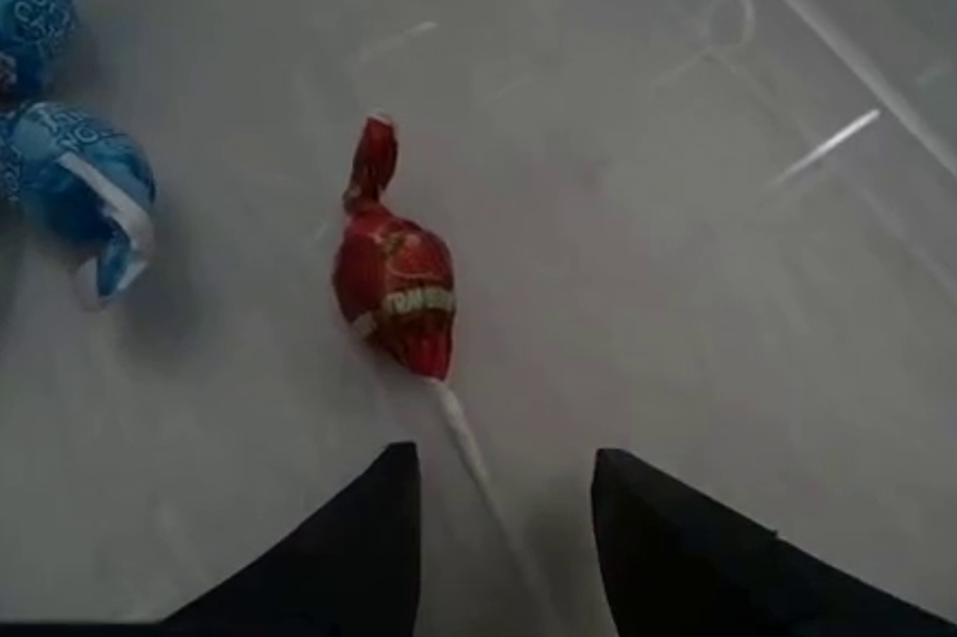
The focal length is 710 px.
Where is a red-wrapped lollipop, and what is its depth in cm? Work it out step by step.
Pixel: (395, 287)
Edges: (343, 313), (454, 296)
Apparent span = √((454 − 343)² + (313 − 296)²) = 112 px
Actual span ≈ 1.7 cm
Distance = focal length × actual span ÷ apparent span = 710 × 1.7 ÷ 112 = 10.8 cm
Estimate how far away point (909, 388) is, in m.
0.132
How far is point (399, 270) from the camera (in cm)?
10.6
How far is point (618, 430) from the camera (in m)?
0.119
